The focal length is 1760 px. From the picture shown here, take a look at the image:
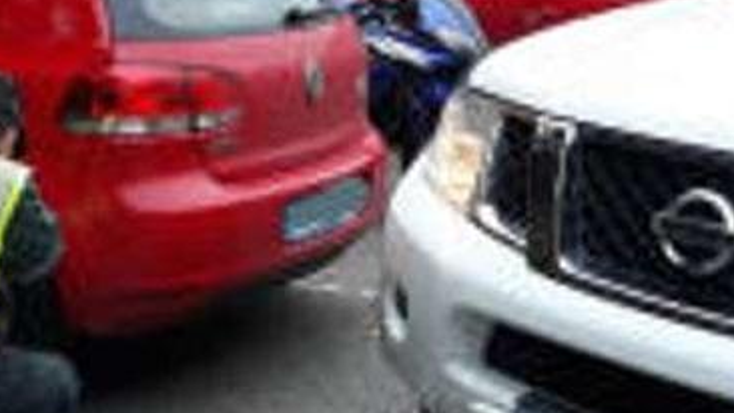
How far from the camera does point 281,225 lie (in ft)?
16.7

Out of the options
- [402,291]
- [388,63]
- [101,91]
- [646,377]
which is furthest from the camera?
[388,63]

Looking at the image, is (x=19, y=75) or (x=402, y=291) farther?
(x=19, y=75)

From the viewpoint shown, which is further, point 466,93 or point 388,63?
point 388,63

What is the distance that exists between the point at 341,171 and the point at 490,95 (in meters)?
1.73

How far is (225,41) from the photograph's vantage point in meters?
5.02

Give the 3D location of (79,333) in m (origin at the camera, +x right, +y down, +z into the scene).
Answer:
(-0.79, 0.35, 4.84)

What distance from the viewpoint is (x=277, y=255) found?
510 centimetres

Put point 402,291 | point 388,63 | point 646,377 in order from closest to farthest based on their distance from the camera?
point 646,377
point 402,291
point 388,63

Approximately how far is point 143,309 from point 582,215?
177 centimetres

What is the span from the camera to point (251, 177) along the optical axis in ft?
16.5

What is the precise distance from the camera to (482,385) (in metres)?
3.50

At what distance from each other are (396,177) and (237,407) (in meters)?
3.12

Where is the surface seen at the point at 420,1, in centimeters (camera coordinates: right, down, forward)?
(24, -93, 794)

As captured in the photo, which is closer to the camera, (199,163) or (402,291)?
(402,291)

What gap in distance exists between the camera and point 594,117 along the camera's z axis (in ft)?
11.1

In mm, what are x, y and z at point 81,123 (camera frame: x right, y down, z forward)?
(-763, -221, 4663)

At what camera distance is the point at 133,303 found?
4.76m

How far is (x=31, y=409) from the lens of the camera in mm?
3954

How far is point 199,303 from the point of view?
4913 mm

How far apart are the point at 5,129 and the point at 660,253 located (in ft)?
5.02

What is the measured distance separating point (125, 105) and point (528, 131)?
4.84 feet

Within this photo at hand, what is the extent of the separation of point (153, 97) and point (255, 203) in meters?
0.47
